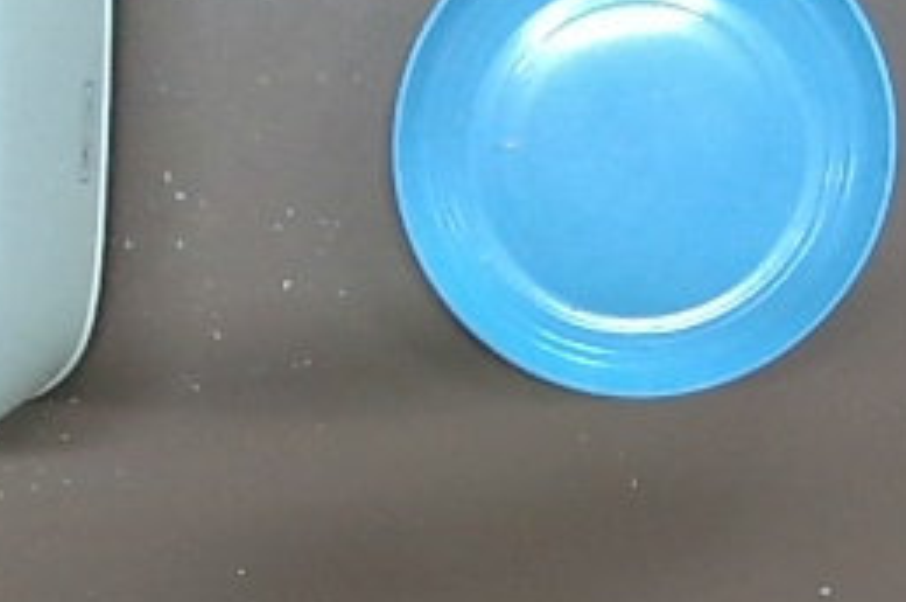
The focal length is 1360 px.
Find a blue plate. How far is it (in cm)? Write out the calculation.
Position in the image: (645, 127)
Endpoints: (397, 143), (893, 143)
Span in pixels = 893 − 397 = 496 px
Actual span ≈ 19.6 cm
Depth = focal length × actual span ÷ span in pixels = 1360 × 19.6 ÷ 496 = 53.7 cm
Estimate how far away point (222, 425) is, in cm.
57.5
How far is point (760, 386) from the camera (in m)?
0.578
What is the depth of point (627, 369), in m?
0.556
